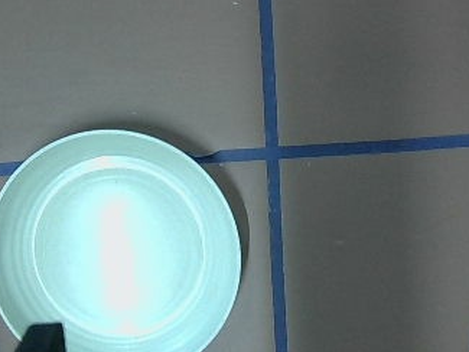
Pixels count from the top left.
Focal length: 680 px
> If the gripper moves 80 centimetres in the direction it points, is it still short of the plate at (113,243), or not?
No.
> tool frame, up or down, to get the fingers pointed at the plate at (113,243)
Down.
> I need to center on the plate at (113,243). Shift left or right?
Left.
